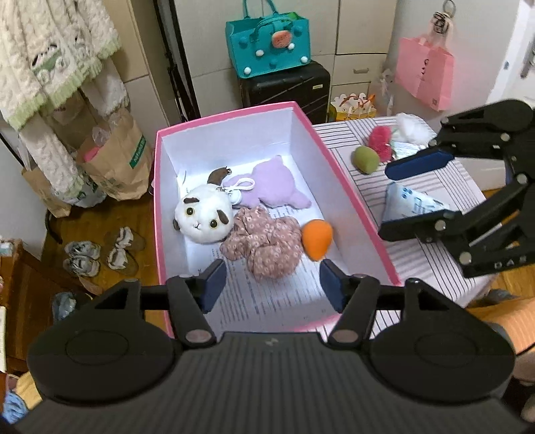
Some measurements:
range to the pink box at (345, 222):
279 mm.
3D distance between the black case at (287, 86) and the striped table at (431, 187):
669 mm.
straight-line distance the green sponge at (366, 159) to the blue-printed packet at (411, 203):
103 mm.
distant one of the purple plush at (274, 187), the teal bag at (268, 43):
The teal bag.
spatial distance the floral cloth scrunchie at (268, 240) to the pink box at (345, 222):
95 mm.
